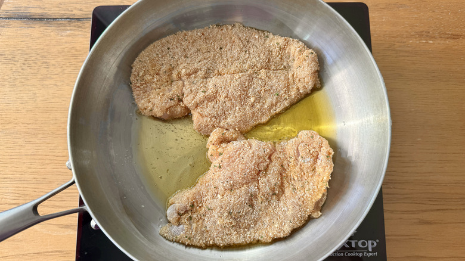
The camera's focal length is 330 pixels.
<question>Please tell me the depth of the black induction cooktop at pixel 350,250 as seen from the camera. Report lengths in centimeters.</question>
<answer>30.8 cm.</answer>
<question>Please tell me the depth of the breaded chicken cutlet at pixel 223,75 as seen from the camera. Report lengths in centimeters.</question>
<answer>32.6 cm.</answer>
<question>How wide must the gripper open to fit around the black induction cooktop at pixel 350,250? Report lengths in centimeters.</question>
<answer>About 28.0 cm across.</answer>
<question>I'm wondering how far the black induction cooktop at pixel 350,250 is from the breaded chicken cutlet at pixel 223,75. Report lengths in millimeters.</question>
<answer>Estimated: 205 mm.</answer>
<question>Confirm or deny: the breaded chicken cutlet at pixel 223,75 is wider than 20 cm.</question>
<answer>no</answer>
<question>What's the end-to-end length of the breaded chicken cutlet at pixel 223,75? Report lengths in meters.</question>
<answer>close to 0.186 m</answer>
